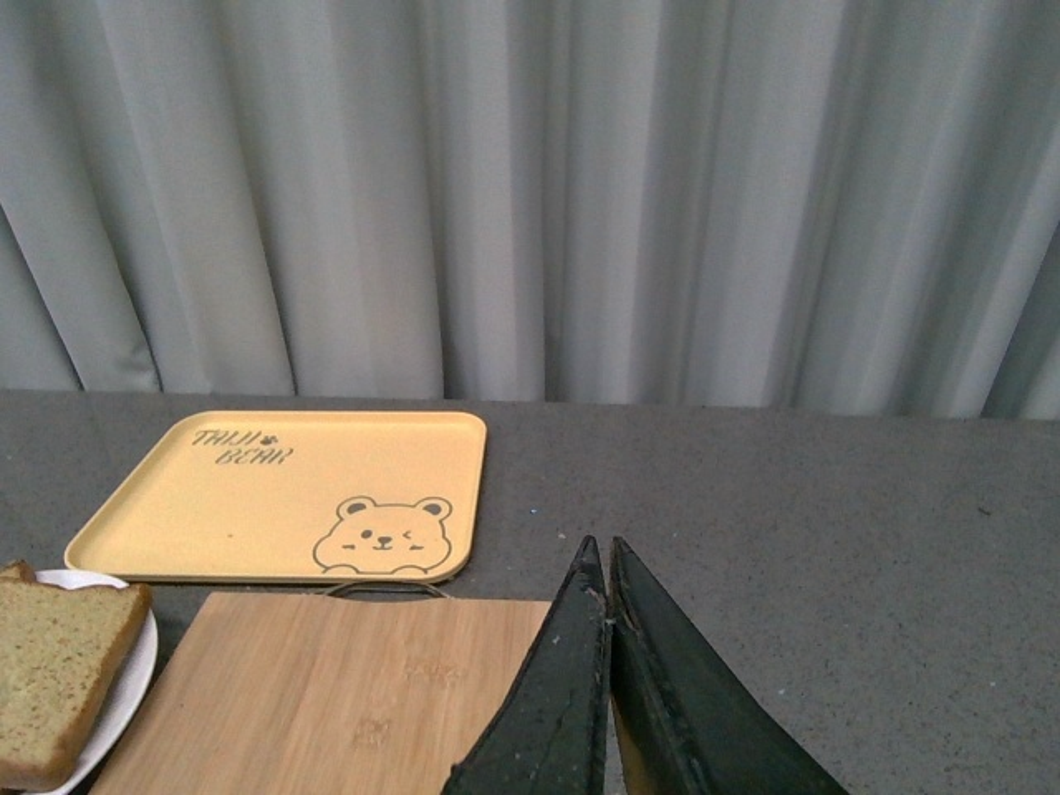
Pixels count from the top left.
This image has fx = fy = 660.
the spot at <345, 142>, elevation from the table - 270 mm
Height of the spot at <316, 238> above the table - 180 mm
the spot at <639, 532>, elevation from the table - 0 mm
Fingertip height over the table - 282 mm
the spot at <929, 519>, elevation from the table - 0 mm
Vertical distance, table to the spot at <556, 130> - 274 mm
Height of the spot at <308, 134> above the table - 275 mm
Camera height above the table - 351 mm
